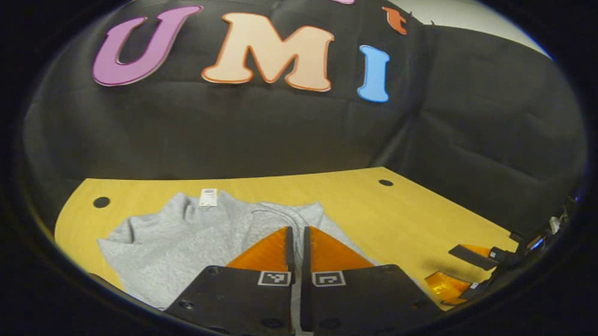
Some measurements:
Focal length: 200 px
the yellow wooden table at (398, 214) distance to camera (cm) ... 51
the surface at (330, 230) behind the garment at (170, 243) (depth) (cm) ... 15
less depth (the surface at (443, 157) vs the surface at (270, 24)) ... surface at (270, 24)
the surface at (233, 109) camera depth (cm) ... 48
